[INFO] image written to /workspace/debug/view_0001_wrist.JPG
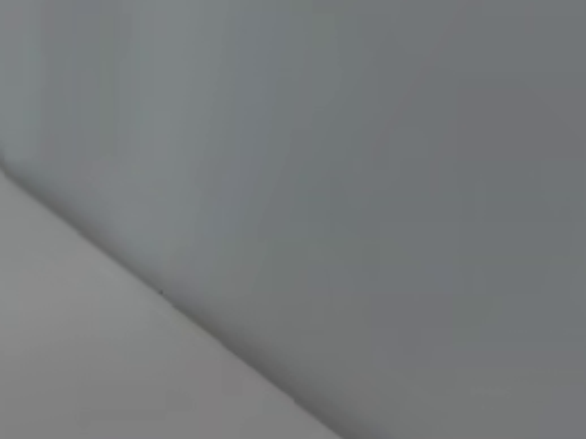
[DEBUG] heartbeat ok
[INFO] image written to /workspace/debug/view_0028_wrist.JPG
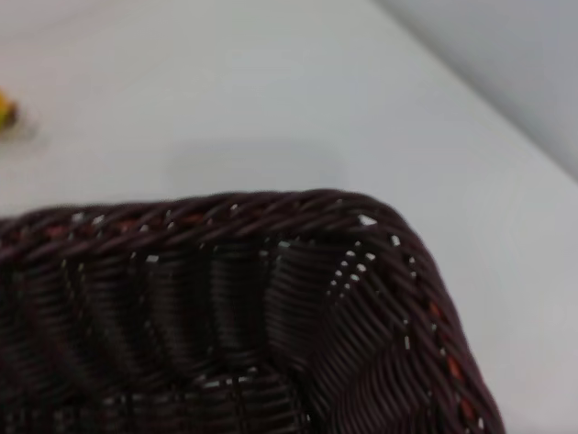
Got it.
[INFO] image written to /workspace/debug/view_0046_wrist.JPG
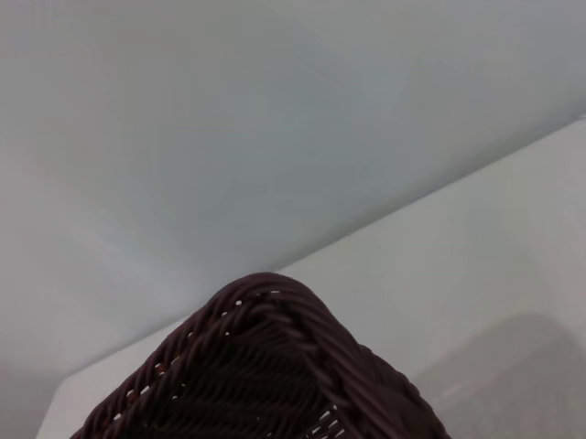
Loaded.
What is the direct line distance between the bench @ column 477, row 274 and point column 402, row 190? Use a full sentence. The distance separating the bench @ column 477, row 274 and point column 402, row 190 is roughly 12.5 cm.
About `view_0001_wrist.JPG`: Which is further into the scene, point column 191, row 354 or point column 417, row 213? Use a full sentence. Comparing point column 417, row 213 and point column 191, row 354, the more distant object is point column 191, row 354.
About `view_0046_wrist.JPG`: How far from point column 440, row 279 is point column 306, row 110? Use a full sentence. The real-world distance between point column 306, row 110 and point column 440, row 279 is approximately 16.0 cm.
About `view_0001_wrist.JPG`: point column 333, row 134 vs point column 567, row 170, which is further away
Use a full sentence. Looking at point column 333, row 134 and point column 567, row 170, the one further back is point column 333, row 134.
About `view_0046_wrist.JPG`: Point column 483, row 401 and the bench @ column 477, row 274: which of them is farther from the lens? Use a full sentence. Given point column 483, row 401 and the bench @ column 477, row 274, the farther one from the lens is the bench @ column 477, row 274.
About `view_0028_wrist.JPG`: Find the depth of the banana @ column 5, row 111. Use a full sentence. The z-distance from the camera to the banana @ column 5, row 111 is 30.5 cm.
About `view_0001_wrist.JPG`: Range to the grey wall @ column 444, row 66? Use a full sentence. Seen from the camera, the grey wall @ column 444, row 66 lies at a depth of 45.9 cm.
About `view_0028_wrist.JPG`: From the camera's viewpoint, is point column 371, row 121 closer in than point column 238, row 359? no
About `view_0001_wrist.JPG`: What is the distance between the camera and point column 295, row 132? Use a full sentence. The distance between the lens and point column 295, row 132 is 52.7 cm.
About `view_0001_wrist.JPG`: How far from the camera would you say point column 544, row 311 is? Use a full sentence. Relative to the camera, point column 544, row 311 sits at a depth of 46.4 cm.
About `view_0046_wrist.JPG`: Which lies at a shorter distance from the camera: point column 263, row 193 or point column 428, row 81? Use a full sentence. Between point column 263, row 193 and point column 428, row 81, the one more in the foreground is point column 428, row 81.
